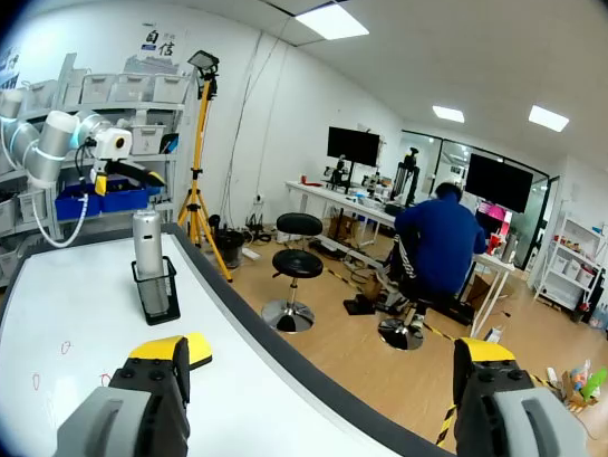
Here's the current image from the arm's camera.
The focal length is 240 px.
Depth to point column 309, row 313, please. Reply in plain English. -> The range from the camera to point column 309, row 313 is 1.651 m.
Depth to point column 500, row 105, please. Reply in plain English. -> The range from the camera to point column 500, row 105 is 2.205 m.
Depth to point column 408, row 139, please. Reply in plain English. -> The range from the camera to point column 408, row 139 is 5.272 m.
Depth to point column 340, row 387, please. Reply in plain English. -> The range from the camera to point column 340, row 387 is 0.302 m.
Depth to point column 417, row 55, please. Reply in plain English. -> The range from the camera to point column 417, row 55 is 2.049 m.
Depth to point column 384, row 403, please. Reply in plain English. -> The range from the camera to point column 384, row 403 is 0.950 m.
